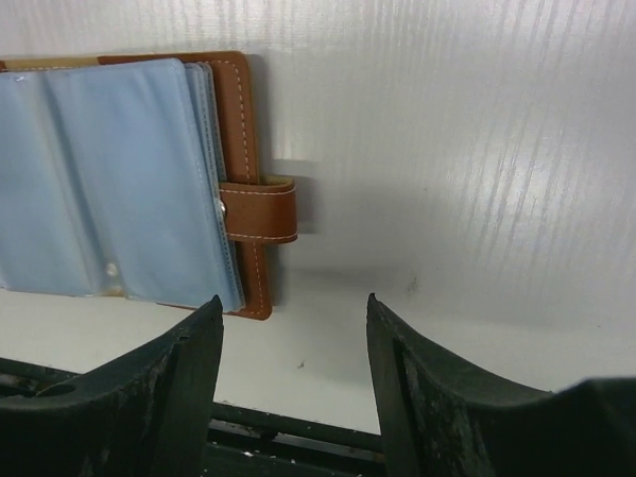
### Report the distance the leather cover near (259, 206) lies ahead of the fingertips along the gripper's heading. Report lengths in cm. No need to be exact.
Around 3 centimeters to go.

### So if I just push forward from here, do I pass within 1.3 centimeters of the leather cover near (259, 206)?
no

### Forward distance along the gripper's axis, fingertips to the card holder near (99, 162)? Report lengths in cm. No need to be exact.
About 5 centimeters, forward only.

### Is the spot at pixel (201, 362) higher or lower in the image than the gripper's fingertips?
The spot at pixel (201, 362) is lower in the image.

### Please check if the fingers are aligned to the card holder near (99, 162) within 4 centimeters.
no

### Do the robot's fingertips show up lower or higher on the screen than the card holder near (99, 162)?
The robot's fingertips are lower in the photo.

